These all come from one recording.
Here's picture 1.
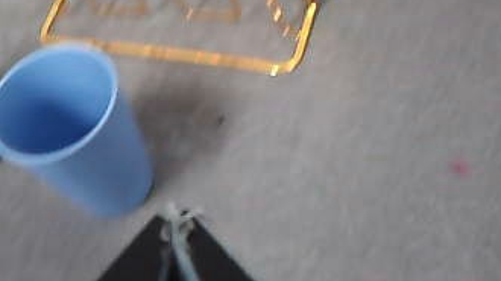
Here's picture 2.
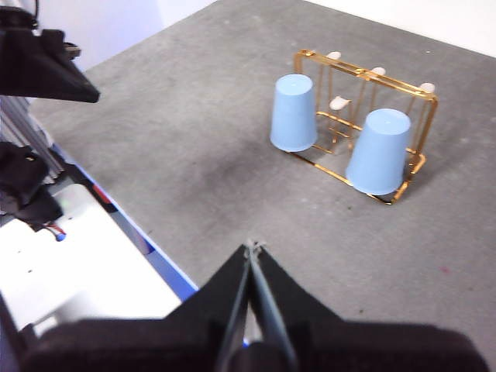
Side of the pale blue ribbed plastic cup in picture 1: left.
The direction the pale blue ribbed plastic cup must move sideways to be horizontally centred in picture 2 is left.
